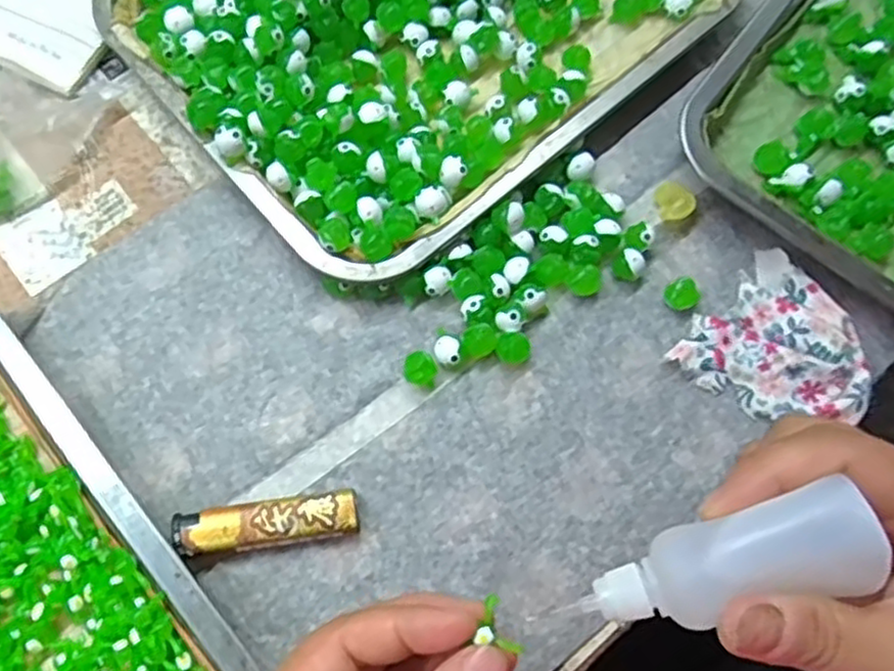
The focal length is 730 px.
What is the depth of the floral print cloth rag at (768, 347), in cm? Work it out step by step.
Endpoints: (737, 288), (866, 411)
True size ≈ 8.5 cm
Size in the image = √((866 - 737)² + (411 - 288)²) = 178 px
Depth = focal length × true size / size in the image = 730 × 8.5 / 178 = 34.9 cm
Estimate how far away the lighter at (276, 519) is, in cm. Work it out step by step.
Endpoints: (171, 538), (357, 510)
True size ≈ 8.3 cm
Size in the image = √((357 - 171)² + (538 - 510)²) = 188 px
Depth = focal length × true size / size in the image = 730 × 8.3 / 188 = 32.2 cm
